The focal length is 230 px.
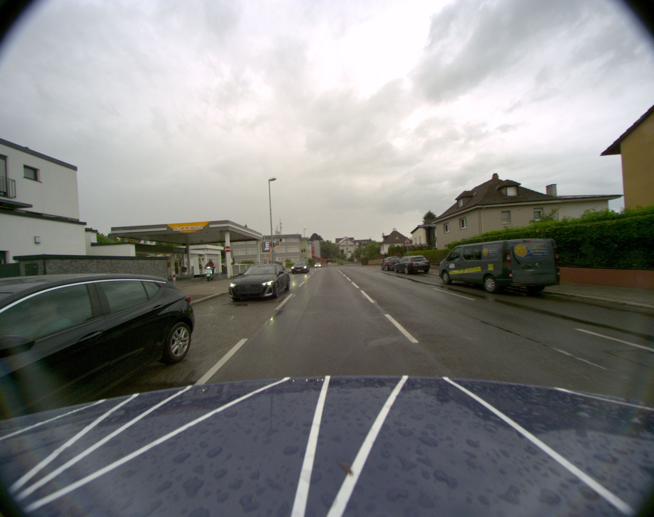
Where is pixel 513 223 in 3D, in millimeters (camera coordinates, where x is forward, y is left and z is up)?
(23860, -19259, 3936)

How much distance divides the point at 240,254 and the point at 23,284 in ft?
212

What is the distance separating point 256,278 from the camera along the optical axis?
9.49 metres

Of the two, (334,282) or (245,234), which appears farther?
(245,234)

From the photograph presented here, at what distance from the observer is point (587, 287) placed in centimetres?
887

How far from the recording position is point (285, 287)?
11.5 m

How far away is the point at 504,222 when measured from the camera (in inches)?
948

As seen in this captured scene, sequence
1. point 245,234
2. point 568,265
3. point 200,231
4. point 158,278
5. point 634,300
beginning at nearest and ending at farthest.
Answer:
point 634,300, point 568,265, point 158,278, point 200,231, point 245,234

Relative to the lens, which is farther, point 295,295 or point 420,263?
point 420,263

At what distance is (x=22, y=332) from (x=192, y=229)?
2096 cm

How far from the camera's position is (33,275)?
7.21 meters

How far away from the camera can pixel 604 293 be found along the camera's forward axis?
7907 millimetres

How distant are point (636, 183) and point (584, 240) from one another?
8.35 m

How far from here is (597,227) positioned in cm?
859

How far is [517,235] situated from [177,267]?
3479cm

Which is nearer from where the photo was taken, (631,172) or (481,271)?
(481,271)

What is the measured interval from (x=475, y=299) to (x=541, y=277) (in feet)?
7.90

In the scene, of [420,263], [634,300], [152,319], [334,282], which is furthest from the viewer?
[420,263]

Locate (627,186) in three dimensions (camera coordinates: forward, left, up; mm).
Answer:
(12618, -16455, 4111)

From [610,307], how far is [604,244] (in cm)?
317

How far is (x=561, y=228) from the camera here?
1054 cm

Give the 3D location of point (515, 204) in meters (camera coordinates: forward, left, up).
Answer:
(23.39, -19.11, 5.73)

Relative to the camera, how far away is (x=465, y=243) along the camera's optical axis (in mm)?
16139
